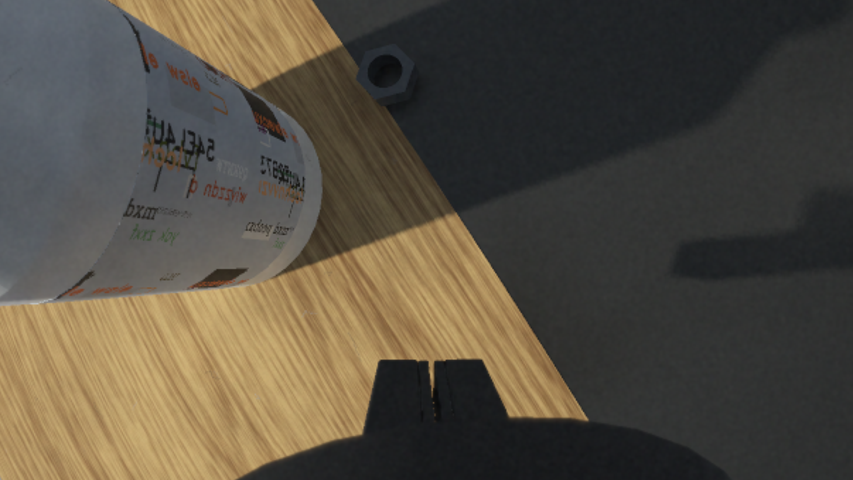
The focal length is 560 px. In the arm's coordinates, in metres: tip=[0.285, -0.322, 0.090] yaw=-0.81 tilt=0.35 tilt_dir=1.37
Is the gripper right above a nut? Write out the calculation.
Nut: pixel (379, 61)
Where the gripper would land: (457, 340)
Gap right in the picture ≈ -0.023 m
Gap up in the picture ≈ 0.084 m
Picture right, in the arm's axes = (cos(yaw), sin(yaw)) = (cos(-0.81), sin(-0.81)) = (0.689, -0.724)
Picture up, in the arm's axes = (-sin(yaw), cos(yaw)) = (0.724, 0.689)
Move = gap right × picture right + gap up × picture up = -0.023 × (0.689, -0.724) + 0.084 × (0.724, 0.689) = (0.045, 0.075) m
New position = tip + move = (0.285, -0.322) + (0.045, 0.075) = (0.330, -0.247) m
Distance to move = √(0.045² + 0.075²) = 0.087 m
Lined up (within 0.02 m)? 0.087 ≥ 0.02, so no
